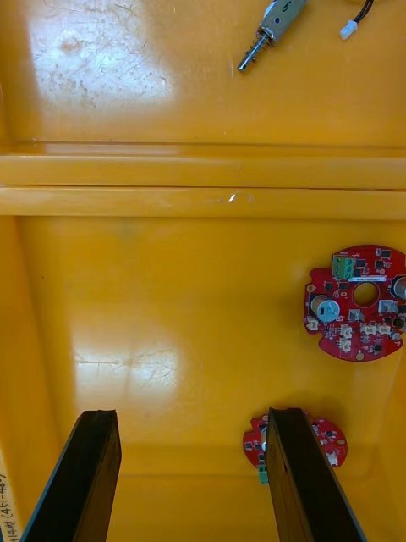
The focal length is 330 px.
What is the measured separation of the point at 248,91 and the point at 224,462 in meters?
0.321

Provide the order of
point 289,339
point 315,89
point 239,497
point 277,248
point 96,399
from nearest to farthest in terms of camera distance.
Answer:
point 315,89 → point 277,248 → point 289,339 → point 96,399 → point 239,497

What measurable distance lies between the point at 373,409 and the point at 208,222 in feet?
0.748

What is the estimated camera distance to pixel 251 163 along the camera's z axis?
16.3 cm

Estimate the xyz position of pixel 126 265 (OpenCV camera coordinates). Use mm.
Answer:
(-51, 2, 248)

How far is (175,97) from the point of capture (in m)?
0.210

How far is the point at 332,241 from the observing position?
241mm

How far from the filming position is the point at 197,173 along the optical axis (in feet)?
0.542

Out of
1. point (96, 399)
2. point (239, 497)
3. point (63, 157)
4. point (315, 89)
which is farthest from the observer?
point (239, 497)

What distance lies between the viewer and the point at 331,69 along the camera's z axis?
0.671ft

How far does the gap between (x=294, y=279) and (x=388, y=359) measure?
0.369ft

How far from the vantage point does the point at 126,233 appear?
0.785 ft

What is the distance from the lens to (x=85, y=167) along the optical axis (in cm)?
16.6

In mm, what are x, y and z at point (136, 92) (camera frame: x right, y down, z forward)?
(-37, -108, 210)

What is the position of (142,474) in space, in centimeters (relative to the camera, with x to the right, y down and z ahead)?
(-5.2, 20.8, 32.4)

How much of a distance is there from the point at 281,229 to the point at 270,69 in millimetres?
103

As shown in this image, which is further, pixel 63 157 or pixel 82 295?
pixel 82 295

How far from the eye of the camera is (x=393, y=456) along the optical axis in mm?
290

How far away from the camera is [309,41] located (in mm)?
200

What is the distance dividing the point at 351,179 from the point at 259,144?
0.075 m

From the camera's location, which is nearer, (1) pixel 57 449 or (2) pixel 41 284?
(2) pixel 41 284

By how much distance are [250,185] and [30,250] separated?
6.71 inches

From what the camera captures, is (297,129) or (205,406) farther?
(205,406)
